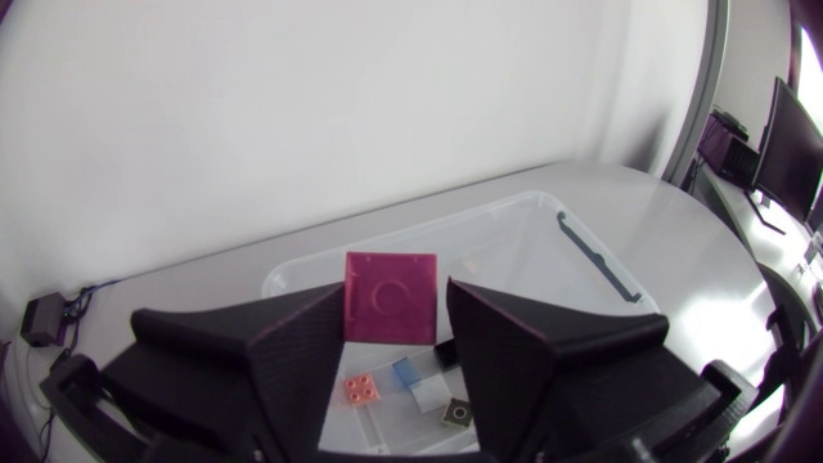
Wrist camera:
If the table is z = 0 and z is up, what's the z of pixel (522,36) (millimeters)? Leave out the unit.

303

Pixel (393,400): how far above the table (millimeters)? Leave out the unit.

0

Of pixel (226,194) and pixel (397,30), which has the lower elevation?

pixel (226,194)

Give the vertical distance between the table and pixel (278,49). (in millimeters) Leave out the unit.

306

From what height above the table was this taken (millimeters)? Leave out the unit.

346

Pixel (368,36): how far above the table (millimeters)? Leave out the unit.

303

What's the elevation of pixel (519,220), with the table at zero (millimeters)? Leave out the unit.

153

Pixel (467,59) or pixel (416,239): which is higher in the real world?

pixel (467,59)

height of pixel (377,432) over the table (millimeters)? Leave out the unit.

0

